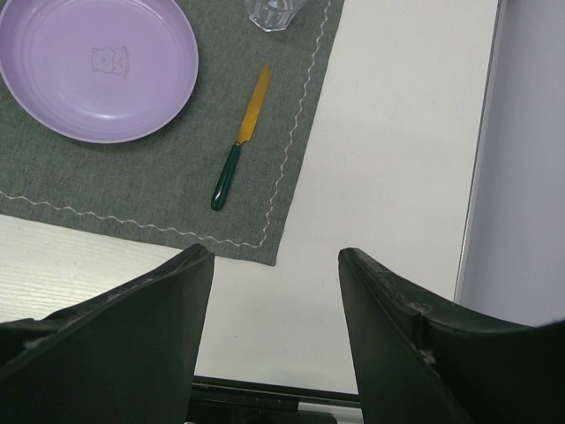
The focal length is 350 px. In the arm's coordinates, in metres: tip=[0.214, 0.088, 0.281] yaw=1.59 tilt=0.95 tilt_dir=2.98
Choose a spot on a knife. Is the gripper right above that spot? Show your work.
Knife: at (256, 103)
Where the gripper would land: (222, 236)
Error right in the picture ≈ 0.038 m
Error up in the picture ≈ 0.164 m
Picture right, in the arm's axes = (cos(yaw), sin(yaw)) = (cos(1.59), sin(1.59)) = (-0.019, 1.000)
Picture up, in the arm's axes = (-sin(yaw), cos(yaw)) = (-1.000, -0.019)
Move = error right · picture right + error up · picture up = 0.038 · (-0.019, 1.000) + 0.164 · (-1.000, -0.019) = (-0.165, 0.035) m
Goal = tip + move = (0.214, 0.088) + (-0.165, 0.035) = (0.049, 0.123) m
Distance to move = √((-0.165)² + 0.035²) = 0.169 m
Lined up (within 0.02 m)? 0.169 ≥ 0.02, so no
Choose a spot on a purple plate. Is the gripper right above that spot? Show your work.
Purple plate: at (102, 71)
Where the gripper would land: (222, 236)
Error right in the picture ≈ -0.137 m
Error up in the picture ≈ 0.185 m
Picture right, in the arm's axes = (cos(yaw), sin(yaw)) = (cos(1.59), sin(1.59)) = (-0.019, 1.000)
Picture up, in the arm's axes = (-sin(yaw), cos(yaw)) = (-1.000, -0.019)
Move = error right · picture right + error up · picture up = -0.137 · (-0.019, 1.000) + 0.185 · (-1.000, -0.019) = (-0.182, -0.141) m
Goal = tip + move = (0.214, 0.088) + (-0.182, -0.141) = (0.032, -0.053) m
Distance to move = √((-0.182)² + (-0.141)²) = 0.230 m
Lined up (within 0.02 m)? 0.230 ≥ 0.02, so no
